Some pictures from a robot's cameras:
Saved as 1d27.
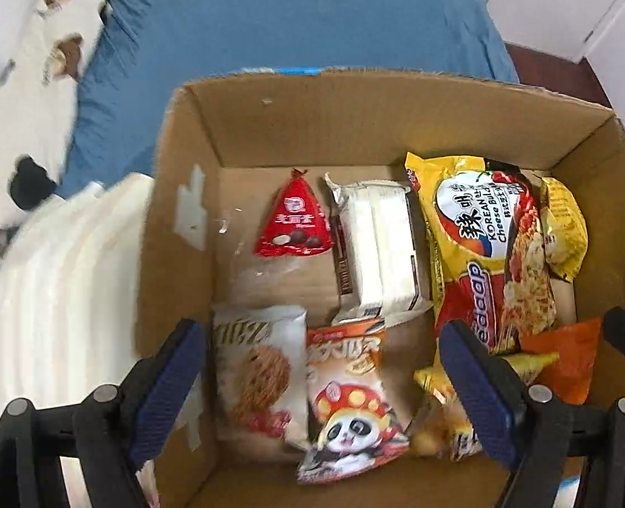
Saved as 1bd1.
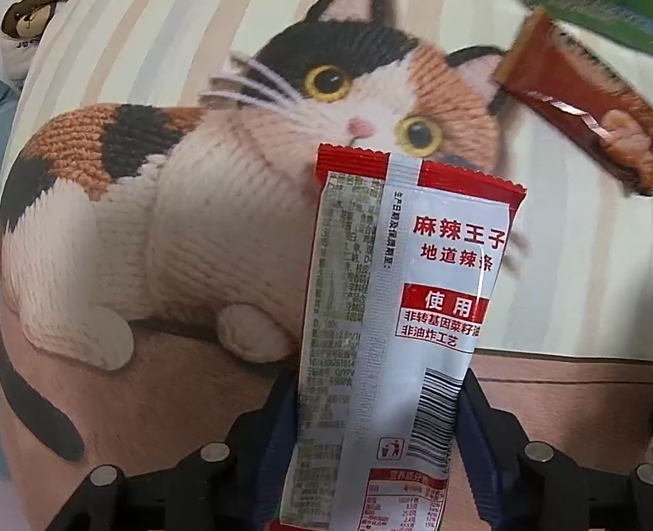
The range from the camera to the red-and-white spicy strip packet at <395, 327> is 102 mm.
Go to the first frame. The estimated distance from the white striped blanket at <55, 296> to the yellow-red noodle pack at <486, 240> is 352 mm.
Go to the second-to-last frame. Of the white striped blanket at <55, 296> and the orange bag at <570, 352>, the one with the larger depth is the white striped blanket.
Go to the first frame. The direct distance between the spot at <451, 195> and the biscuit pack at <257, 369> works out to 183 mm.
